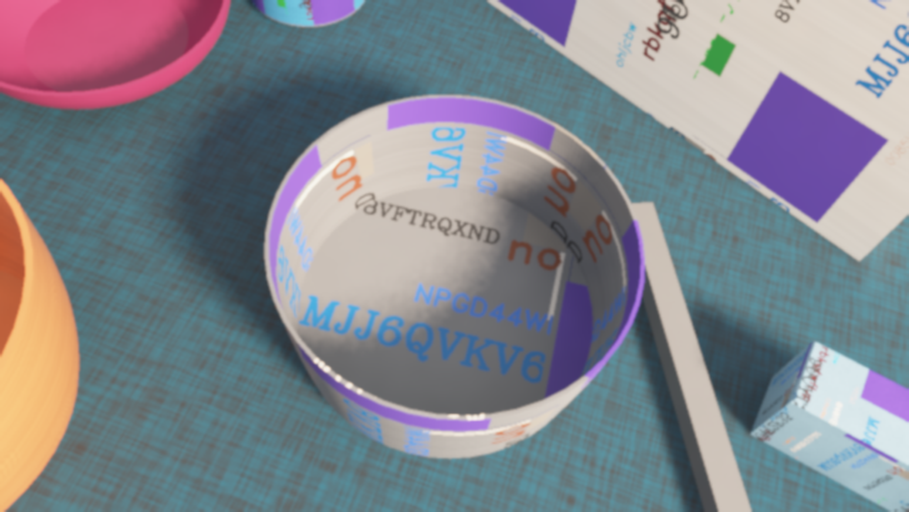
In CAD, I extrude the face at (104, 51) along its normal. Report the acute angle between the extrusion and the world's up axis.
approximately 0 deg

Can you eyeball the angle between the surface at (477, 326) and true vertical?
approximately 90 deg

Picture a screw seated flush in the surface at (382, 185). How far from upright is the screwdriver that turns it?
approximately 84 deg

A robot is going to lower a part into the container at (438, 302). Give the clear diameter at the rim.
approximately 13 cm

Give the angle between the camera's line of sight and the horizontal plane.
approximately 59 deg

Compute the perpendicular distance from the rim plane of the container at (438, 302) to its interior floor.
approximately 5 cm

